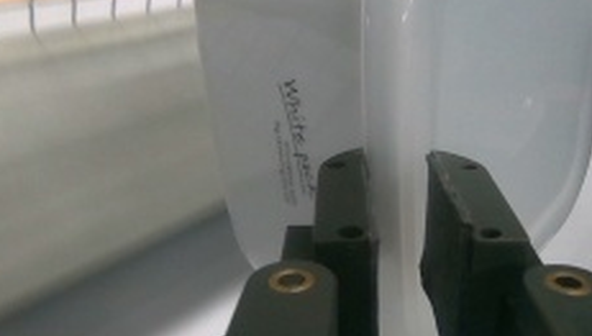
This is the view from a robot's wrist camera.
(1) Pixel column 8, row 280 farther than pixel column 570, row 65 by? (Unit: m)
Solution: 0.07m.
(2) distance from camera to the container at column 421, row 98? (Unit: m)
Solution: 0.12m.
(3) In this picture, how far from the camera is pixel column 344, row 193? (Unit: m)
Solution: 0.10m.
